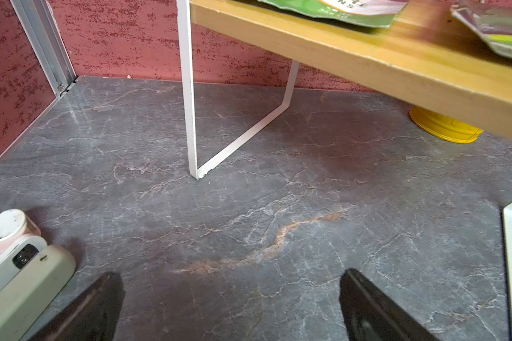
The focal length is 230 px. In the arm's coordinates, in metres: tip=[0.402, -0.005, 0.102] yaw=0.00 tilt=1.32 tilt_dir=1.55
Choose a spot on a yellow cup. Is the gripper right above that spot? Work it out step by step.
Yellow cup: pixel (440, 125)
Going straight down, the gripper lands at: (221, 338)
Error right in the picture ~ 0.314 m
Error up in the picture ~ 0.235 m
Picture right, in the arm's axes = (cos(yaw), sin(yaw)) = (cos(0.00), sin(0.00)) = (1.000, 0.000)
Picture up, in the arm's axes = (-sin(yaw), cos(yaw)) = (0.000, 1.000)
Move = error right * picture right + error up * picture up = 0.314 * (1.000, 0.000) + 0.235 * (0.000, 1.000) = (0.314, 0.235) m
Target = tip + move = (0.402, -0.005) + (0.314, 0.235) = (0.716, 0.230) m
Distance to move = sqrt(0.314**2 + 0.235**2) = 0.392 m
Lined up (within 0.02 m)? 0.392 >= 0.02, so no
